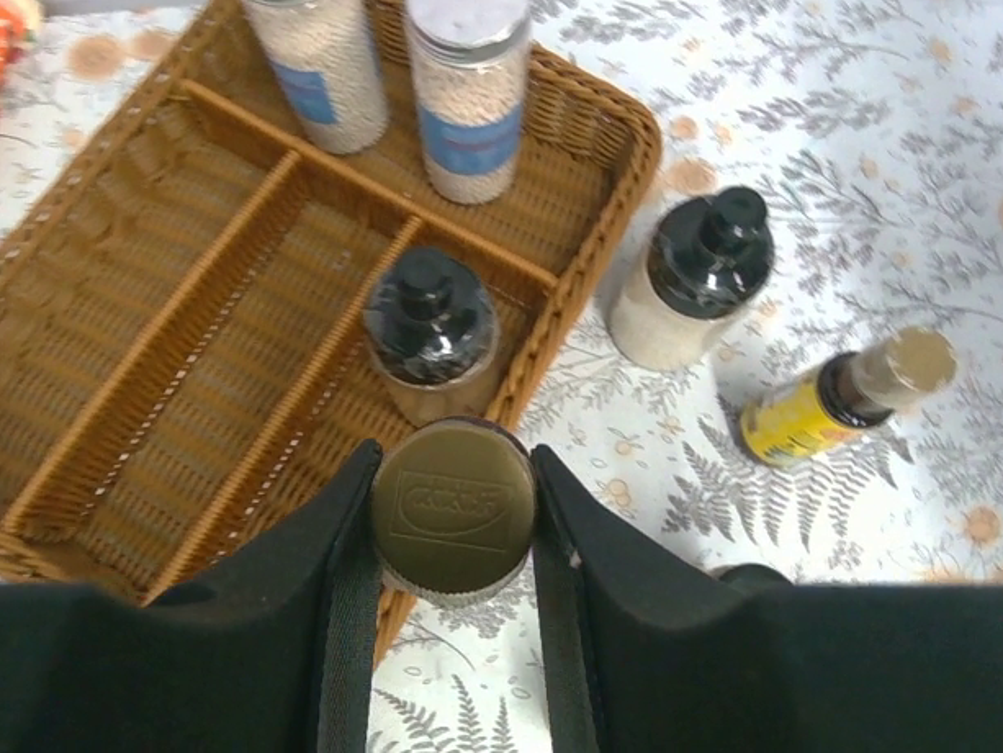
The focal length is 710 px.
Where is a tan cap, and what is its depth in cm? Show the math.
Pixel: (904, 369)
Endpoints: (888, 339), (921, 399)
Span in pixels = sqrt((921 - 888)**2 + (399 - 339)**2) = 68 px
Physical span ~ 2.6 cm
Depth = focal length * physical span / span in pixels = 710 * 2.6 / 68 = 27.1 cm
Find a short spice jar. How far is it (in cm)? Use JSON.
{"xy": [301, 0], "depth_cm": 33.4}
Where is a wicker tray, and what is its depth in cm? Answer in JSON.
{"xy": [133, 396], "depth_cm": 38.4}
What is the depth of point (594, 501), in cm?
10.9
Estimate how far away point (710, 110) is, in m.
0.48
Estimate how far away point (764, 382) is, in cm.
42.9
